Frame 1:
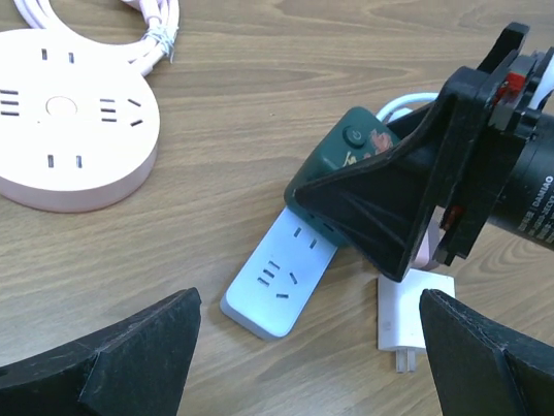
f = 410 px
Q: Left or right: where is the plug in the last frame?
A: right
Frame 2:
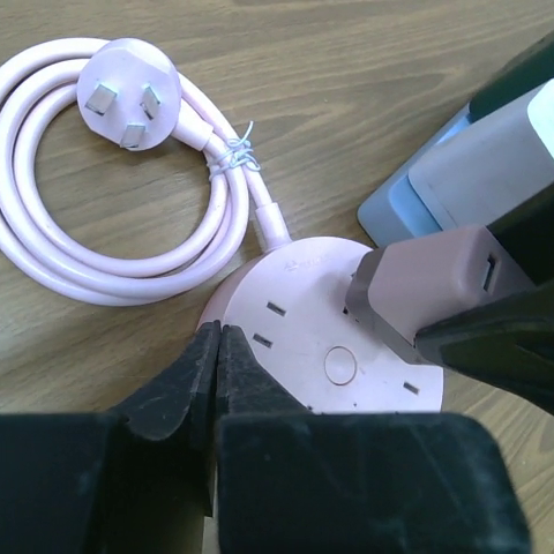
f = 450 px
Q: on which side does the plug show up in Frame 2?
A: left
